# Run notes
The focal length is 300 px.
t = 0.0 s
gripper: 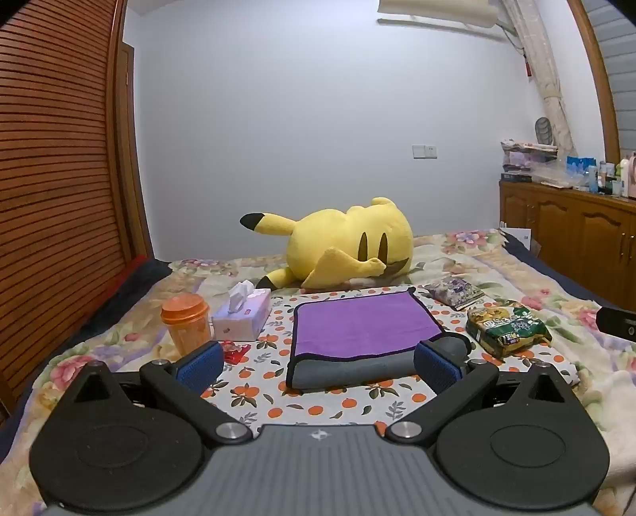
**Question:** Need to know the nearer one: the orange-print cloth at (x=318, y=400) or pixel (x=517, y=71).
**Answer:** orange-print cloth at (x=318, y=400)

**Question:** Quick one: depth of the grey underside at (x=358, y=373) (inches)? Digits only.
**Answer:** 17.1

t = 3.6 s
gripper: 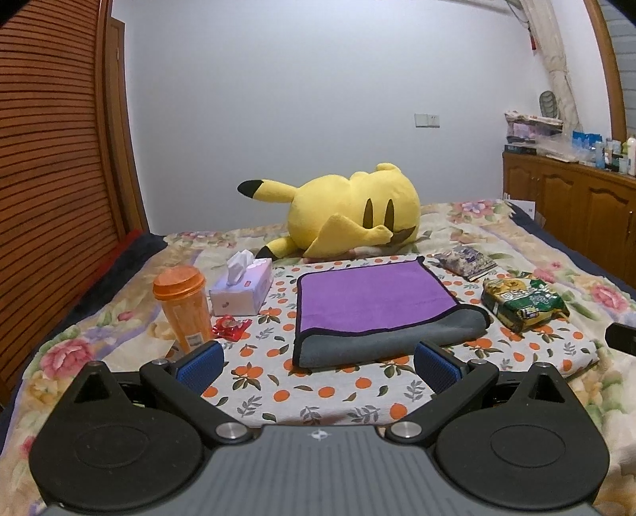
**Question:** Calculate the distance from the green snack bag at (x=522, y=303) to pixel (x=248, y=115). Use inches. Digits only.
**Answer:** 70.7

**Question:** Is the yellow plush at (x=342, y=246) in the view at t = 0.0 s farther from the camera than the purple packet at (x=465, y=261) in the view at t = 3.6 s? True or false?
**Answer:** True

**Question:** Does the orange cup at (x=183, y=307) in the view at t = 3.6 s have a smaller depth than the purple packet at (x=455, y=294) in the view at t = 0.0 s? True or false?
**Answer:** True

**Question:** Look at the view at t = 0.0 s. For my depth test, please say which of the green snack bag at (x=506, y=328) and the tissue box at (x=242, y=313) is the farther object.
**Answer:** tissue box

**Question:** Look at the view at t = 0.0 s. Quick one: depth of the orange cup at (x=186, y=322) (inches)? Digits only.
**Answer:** 16.6

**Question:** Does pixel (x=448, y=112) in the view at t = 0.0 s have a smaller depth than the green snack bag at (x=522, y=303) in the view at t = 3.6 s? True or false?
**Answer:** False

